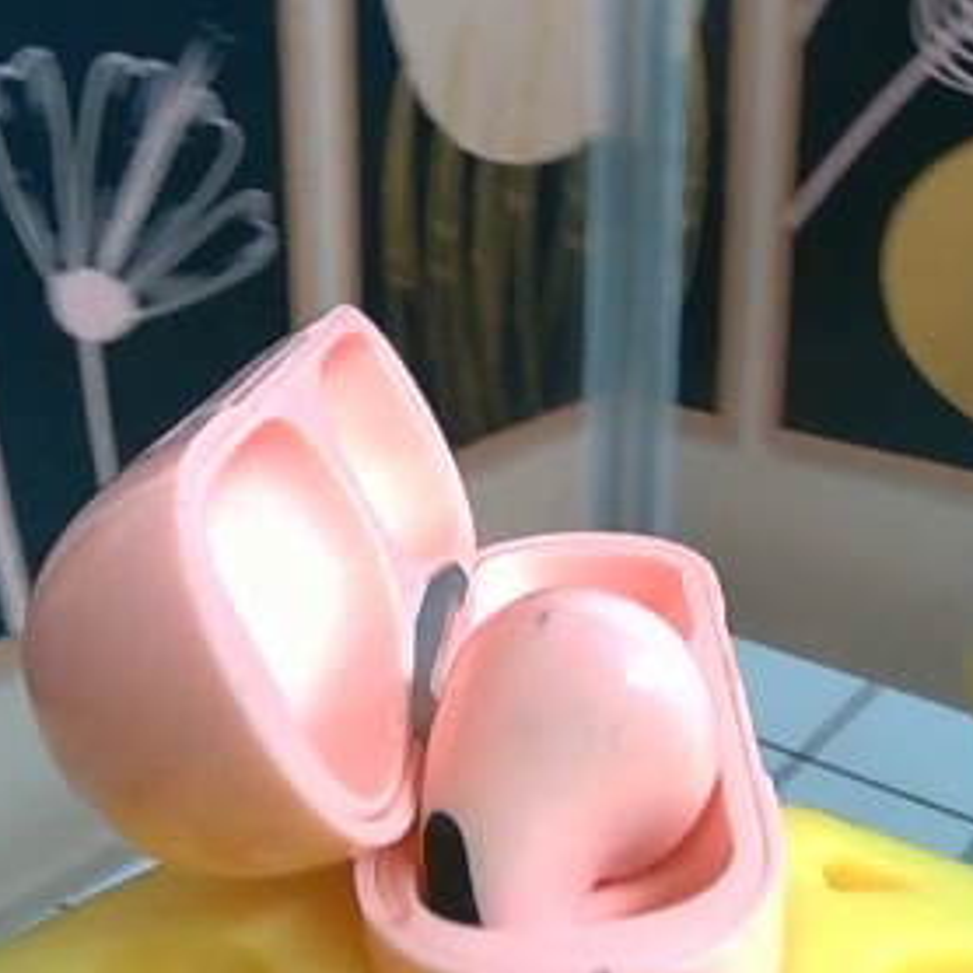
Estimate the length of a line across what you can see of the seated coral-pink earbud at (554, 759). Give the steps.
Actual span ≈ 1.5 cm
Edge pixels: (425, 759), (719, 759)
Apparent span = 719 - 425 = 294 px
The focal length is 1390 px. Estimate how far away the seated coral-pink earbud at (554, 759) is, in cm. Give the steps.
Distance from the camera = focal length * actual span / apparent span = 1390 * 1.5 / 294 = 7.1 cm
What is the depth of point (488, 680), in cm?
6.8
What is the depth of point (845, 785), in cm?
68.6
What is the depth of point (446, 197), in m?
0.765
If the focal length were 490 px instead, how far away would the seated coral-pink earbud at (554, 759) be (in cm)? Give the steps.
Distance from the camera = focal length * actual span / apparent span = 490 * 1.5 / 294 = 2.5 cm
